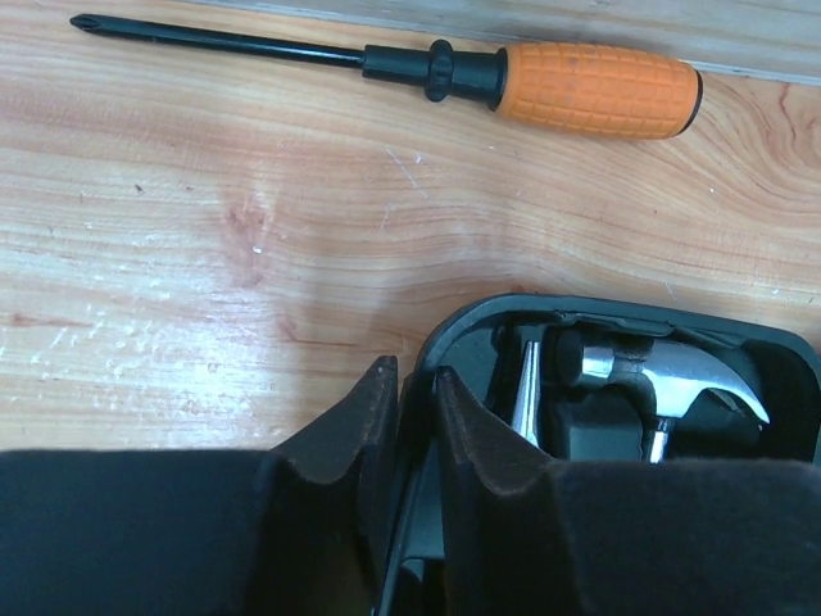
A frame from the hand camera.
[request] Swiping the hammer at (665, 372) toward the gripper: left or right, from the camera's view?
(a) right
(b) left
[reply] b
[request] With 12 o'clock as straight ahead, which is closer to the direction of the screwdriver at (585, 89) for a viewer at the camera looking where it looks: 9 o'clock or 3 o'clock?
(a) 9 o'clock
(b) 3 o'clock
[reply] b
